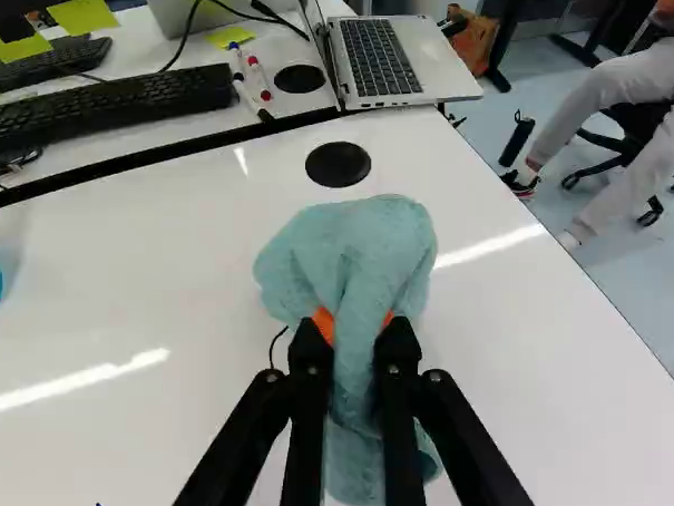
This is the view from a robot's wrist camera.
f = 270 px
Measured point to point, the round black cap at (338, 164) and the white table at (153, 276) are 10.2 in apart.
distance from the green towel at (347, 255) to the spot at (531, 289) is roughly 9.5 in
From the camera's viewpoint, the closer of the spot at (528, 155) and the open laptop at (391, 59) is the open laptop at (391, 59).
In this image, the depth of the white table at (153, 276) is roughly 11.6 in.
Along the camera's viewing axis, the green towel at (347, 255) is 5.2 in out.
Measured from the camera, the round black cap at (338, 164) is 14.6 in away.
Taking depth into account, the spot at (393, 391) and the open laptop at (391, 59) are 21.4 in apart.
